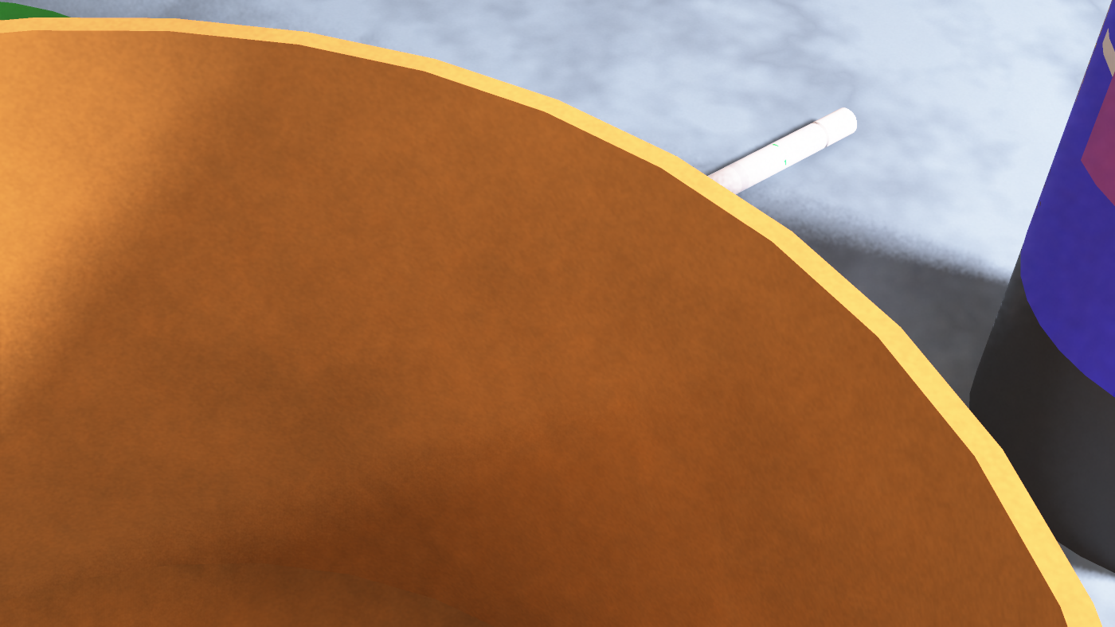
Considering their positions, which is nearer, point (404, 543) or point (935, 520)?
point (935, 520)

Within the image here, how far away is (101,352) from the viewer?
0.21m

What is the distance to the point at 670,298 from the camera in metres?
0.17

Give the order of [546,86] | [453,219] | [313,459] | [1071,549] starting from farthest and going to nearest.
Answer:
[546,86] > [1071,549] > [313,459] > [453,219]

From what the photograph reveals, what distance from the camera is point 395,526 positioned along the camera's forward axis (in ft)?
0.77

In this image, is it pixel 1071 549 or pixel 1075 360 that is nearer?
pixel 1075 360

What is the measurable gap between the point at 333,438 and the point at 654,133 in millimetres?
159

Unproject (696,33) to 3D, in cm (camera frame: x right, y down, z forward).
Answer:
(3.9, -7.9, 38.9)

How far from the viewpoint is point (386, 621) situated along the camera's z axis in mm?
242

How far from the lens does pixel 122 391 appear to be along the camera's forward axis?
0.715 feet

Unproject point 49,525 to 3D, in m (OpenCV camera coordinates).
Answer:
(-0.087, 0.036, 0.235)

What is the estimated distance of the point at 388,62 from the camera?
0.562ft

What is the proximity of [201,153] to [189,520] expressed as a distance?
0.265ft

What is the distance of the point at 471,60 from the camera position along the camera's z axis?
37.5 cm

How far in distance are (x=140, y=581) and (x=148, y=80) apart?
0.345 feet

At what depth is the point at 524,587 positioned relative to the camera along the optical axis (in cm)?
23.0

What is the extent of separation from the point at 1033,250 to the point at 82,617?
18.4cm

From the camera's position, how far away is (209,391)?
0.22m

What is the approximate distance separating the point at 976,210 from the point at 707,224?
20.0cm

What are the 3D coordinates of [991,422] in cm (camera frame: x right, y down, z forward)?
(8.7, 2.2, 27.4)

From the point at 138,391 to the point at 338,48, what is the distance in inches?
2.96

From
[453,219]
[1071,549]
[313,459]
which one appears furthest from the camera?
[1071,549]

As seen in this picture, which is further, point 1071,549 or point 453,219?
point 1071,549
